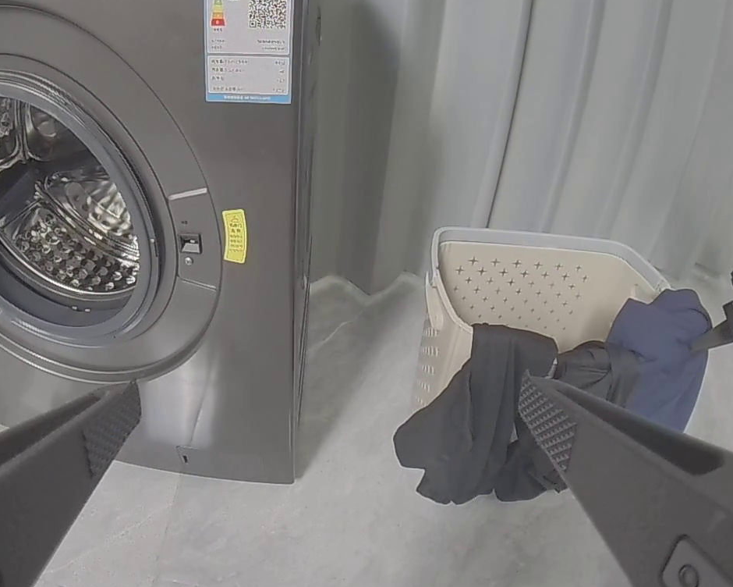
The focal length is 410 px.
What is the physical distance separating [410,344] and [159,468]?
0.57 m

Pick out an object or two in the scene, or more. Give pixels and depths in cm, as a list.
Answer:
- open washing machine (88, 99): 26.5 cm

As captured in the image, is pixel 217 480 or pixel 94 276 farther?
pixel 217 480

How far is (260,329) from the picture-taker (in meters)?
0.42

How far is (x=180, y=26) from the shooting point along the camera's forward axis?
23.1 centimetres

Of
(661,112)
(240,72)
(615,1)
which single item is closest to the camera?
(240,72)

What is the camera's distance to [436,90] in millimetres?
778

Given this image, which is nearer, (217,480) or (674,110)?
(217,480)

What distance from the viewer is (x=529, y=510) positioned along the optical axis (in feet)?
2.16

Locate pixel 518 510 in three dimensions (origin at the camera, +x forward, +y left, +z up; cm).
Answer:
(65.7, -25.5, -37.2)

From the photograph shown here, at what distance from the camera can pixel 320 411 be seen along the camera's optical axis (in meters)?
0.79

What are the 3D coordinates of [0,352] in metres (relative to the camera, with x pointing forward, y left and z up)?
(0.452, 0.506, -0.117)

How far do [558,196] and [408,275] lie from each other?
1.370 ft

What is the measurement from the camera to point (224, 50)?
9.70 inches

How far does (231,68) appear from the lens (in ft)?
0.84

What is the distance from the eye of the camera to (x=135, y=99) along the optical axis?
267 mm

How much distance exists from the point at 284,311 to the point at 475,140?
1.980ft

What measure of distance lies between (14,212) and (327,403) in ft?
2.15
